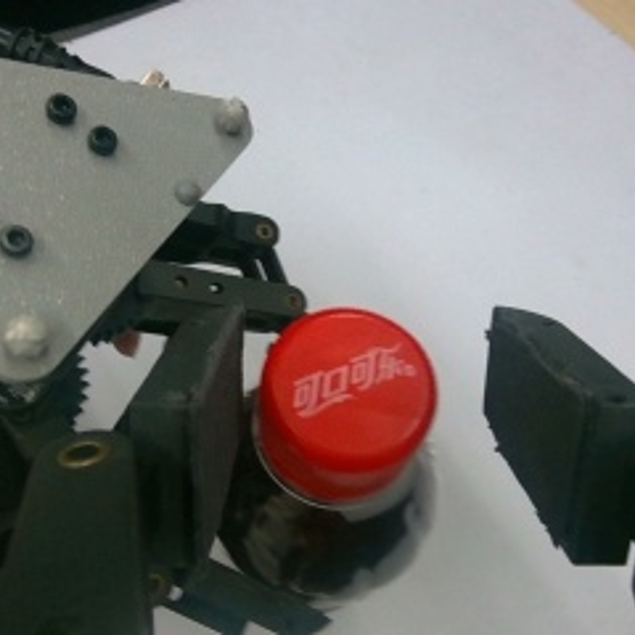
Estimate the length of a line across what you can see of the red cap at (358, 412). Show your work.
Physical size ≈ 2.7 cm
Edges: (261, 388), (430, 430)
Size in pixels = sqrt((430 - 261)^2 + (430 - 388)^2) = 174 px
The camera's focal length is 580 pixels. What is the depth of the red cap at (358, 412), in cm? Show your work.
Depth = focal length * physical size / size in pixels = 580 * 2.7 / 174 = 9.0 cm
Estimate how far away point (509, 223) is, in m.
0.359
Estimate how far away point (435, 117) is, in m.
0.399
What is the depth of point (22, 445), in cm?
10.0
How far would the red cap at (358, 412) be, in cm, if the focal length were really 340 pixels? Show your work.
Depth = focal length * physical size / size in pixels = 340 * 2.7 / 174 = 5.3 cm
